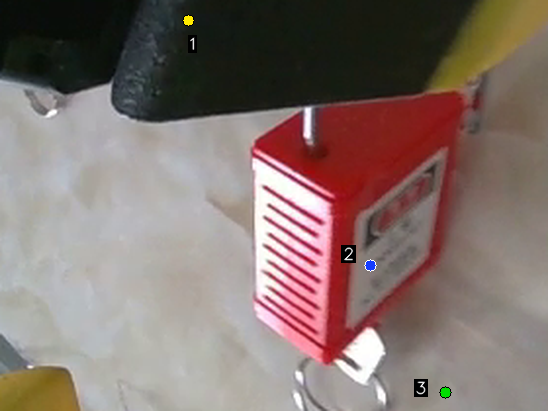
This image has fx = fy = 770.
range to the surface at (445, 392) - 171 millimeters
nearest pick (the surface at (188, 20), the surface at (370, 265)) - the surface at (188, 20)
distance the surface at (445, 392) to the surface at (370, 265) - 48 millimeters
